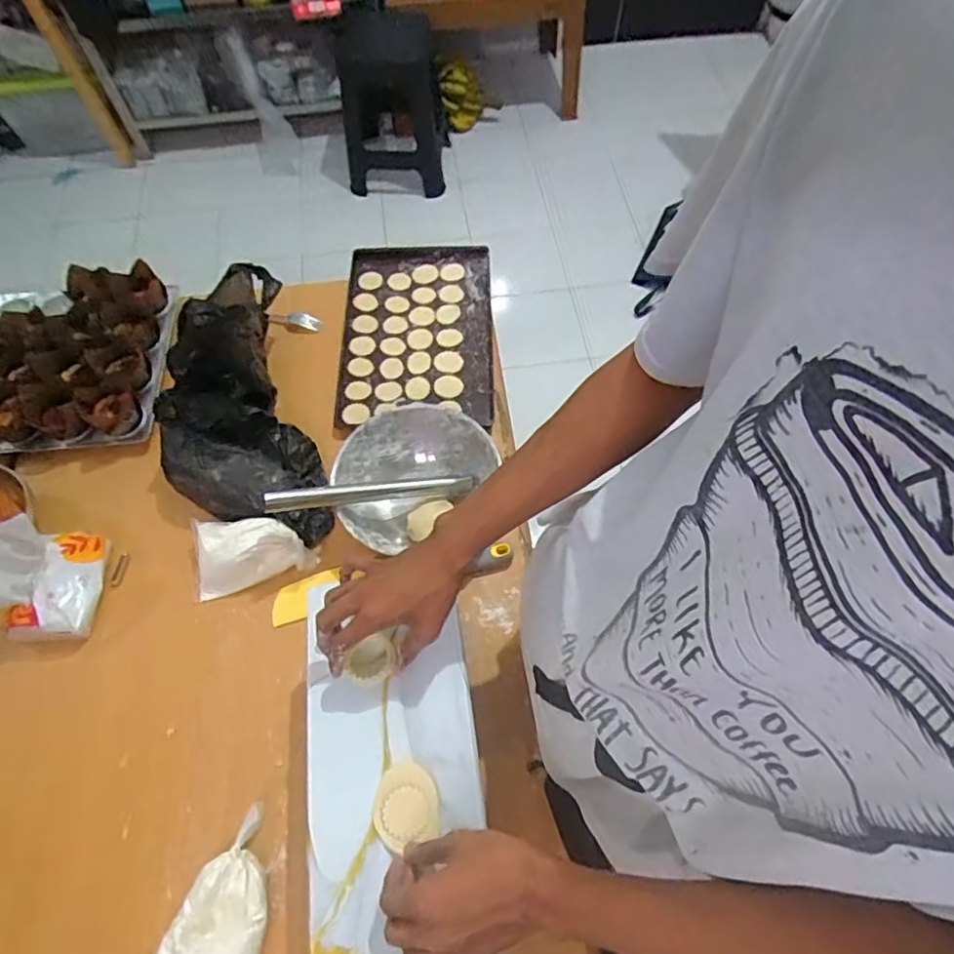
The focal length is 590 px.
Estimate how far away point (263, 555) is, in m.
0.75
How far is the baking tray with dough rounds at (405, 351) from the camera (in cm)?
97.0
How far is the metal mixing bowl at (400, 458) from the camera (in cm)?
80.5
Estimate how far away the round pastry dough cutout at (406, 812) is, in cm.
54.3
